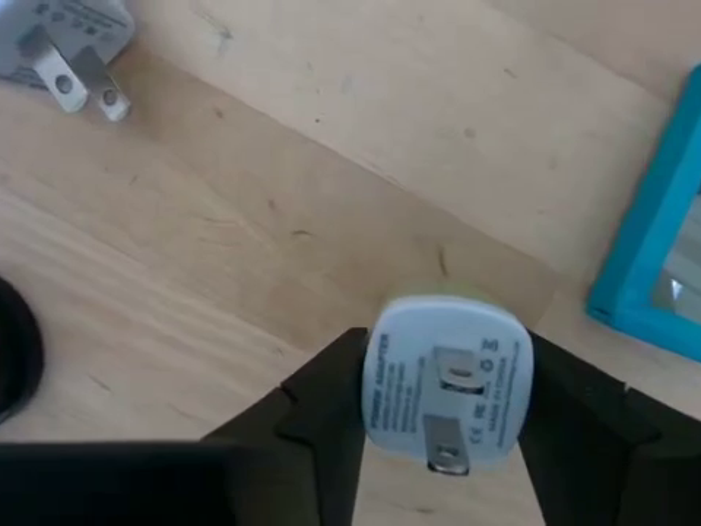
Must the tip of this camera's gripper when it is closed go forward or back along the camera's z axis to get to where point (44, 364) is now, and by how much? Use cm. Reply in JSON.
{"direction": "forward", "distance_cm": 2.4}

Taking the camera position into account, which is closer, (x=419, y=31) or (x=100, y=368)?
(x=419, y=31)

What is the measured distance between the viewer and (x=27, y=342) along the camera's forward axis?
128 mm

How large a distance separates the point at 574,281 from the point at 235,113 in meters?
0.093

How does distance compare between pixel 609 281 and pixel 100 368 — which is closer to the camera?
pixel 609 281

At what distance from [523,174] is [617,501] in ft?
0.245

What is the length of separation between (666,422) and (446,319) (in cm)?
3.8

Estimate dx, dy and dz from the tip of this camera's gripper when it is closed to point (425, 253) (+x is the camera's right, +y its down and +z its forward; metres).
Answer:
(-0.001, -0.021, 0.008)

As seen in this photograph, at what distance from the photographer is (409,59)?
4.36 inches

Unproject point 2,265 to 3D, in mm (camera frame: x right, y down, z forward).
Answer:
(-90, 1, 130)

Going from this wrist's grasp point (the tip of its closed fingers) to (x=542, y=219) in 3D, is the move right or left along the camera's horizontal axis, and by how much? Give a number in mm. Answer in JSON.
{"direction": "right", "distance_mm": 27}

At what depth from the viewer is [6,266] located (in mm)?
130

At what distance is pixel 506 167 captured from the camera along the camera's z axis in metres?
0.111

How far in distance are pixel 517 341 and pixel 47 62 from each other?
0.109 m

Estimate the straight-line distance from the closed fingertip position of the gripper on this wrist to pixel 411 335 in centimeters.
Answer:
2.4

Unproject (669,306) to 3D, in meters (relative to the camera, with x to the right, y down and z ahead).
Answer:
(0.071, 0.010, 0.098)

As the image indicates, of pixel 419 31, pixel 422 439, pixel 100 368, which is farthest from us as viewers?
pixel 100 368

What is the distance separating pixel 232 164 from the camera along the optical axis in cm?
11.9

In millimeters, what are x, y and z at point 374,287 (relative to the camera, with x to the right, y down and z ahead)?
(6, 6, 118)

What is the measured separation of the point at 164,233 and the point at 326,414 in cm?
7.8

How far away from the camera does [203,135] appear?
11.9 centimetres

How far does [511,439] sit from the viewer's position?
3.37 inches

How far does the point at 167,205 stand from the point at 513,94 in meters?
0.089

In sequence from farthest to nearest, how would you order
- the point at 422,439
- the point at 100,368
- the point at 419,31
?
the point at 100,368 > the point at 419,31 > the point at 422,439

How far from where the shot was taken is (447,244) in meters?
0.115

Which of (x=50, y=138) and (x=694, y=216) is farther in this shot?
(x=50, y=138)

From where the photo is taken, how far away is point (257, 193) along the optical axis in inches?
4.69
